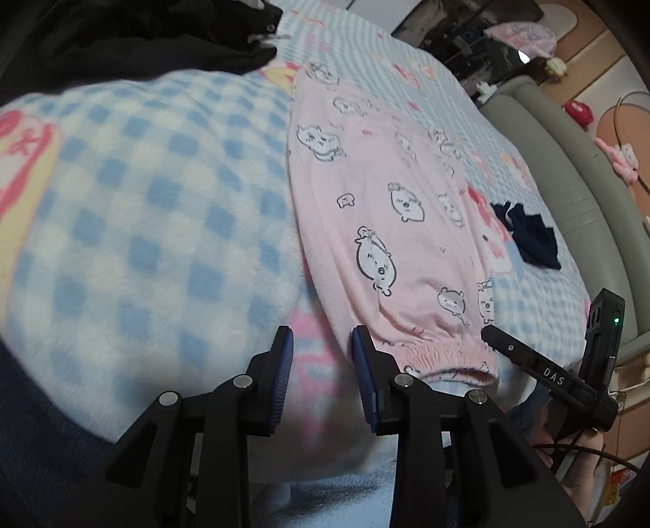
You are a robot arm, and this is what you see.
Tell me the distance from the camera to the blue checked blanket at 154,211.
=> 8.7 cm
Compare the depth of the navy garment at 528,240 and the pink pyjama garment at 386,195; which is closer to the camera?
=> The pink pyjama garment
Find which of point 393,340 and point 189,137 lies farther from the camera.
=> Point 393,340
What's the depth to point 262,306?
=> 10.6 cm
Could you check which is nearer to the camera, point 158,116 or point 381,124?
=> Point 158,116
